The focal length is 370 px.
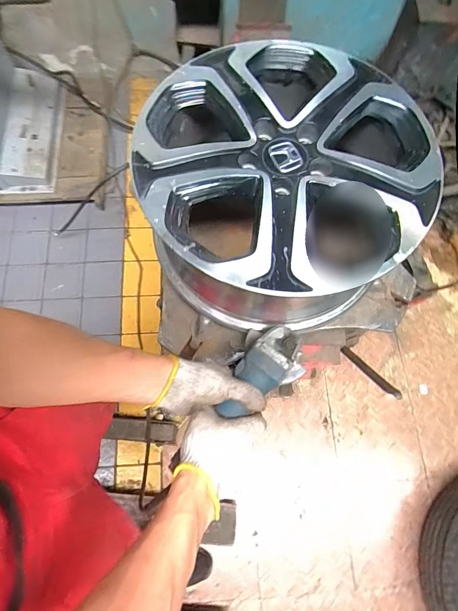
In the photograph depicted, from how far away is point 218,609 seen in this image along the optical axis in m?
1.125

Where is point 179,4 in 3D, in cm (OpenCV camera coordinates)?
(-13.4, -81.3, 99.6)

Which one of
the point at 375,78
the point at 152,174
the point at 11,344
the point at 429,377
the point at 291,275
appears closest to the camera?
the point at 11,344

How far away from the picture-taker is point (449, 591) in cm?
100.1

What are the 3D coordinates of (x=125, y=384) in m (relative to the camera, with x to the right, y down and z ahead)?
(-0.126, 0.097, 0.450)

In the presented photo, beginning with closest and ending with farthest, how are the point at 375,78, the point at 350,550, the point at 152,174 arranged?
1. the point at 152,174
2. the point at 375,78
3. the point at 350,550

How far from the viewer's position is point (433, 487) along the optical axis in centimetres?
126.6

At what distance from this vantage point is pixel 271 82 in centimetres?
66.5

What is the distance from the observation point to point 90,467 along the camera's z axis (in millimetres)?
614

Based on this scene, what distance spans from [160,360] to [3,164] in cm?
139.7

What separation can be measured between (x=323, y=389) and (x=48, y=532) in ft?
3.547

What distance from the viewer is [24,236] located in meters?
1.557

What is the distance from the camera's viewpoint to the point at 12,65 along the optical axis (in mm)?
1604

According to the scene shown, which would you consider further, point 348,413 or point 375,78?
point 348,413

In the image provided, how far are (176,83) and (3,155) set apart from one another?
3.915ft

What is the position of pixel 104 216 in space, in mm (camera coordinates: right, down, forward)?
(-536, -383, 1587)

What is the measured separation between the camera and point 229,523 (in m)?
1.149

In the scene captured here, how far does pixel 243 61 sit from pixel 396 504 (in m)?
1.379

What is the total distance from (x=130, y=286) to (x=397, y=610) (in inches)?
55.99

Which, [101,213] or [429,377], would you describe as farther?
[101,213]

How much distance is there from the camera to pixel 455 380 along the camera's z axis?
4.529ft

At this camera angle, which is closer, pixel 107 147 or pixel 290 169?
pixel 290 169

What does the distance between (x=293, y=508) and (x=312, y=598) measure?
9.94 inches
